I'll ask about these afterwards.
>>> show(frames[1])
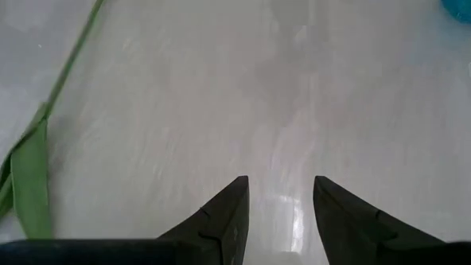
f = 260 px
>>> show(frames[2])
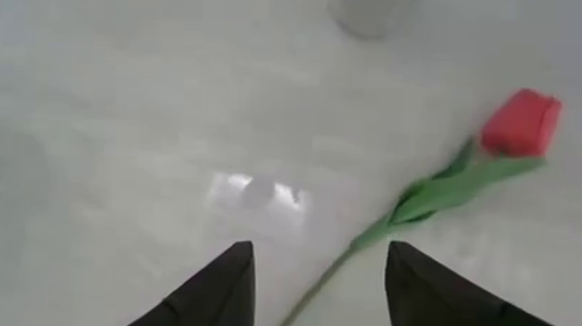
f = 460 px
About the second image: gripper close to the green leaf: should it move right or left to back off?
Left.
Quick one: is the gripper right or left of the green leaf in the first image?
Right.
